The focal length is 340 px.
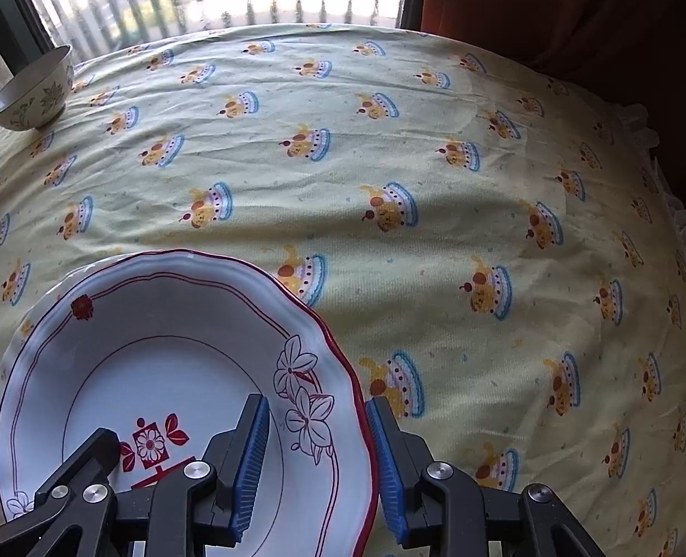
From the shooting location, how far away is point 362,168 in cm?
22.9

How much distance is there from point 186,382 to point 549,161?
324 millimetres

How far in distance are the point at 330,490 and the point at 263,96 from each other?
0.290 metres

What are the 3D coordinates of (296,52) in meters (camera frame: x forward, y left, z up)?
(0.299, 0.042, 0.239)

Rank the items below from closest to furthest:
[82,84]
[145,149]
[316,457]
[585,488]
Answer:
[316,457]
[585,488]
[145,149]
[82,84]

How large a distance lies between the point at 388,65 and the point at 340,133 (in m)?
0.126

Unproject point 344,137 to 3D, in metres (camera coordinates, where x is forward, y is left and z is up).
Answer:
(0.243, -0.002, 0.107)

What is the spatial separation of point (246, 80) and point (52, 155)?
20.7 centimetres

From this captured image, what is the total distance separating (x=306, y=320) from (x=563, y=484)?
0.193 metres

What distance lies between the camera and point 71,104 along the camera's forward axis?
268 millimetres

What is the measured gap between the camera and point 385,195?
0.708 ft

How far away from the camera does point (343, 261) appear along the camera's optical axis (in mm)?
199

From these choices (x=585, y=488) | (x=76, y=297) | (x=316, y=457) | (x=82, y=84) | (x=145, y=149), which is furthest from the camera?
(x=82, y=84)

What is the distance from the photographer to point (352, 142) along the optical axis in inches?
9.50

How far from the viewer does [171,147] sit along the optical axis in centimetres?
23.3

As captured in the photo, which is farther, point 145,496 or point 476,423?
point 476,423

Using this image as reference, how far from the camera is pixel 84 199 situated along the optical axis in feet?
0.689

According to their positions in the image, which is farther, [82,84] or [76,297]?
[82,84]

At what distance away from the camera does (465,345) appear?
0.184 meters

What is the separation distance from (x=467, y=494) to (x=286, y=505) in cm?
7.1

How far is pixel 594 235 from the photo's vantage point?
0.740ft

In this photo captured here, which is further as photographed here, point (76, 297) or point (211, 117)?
point (211, 117)

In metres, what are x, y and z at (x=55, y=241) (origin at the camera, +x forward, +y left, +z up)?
(0.194, 0.220, 0.038)
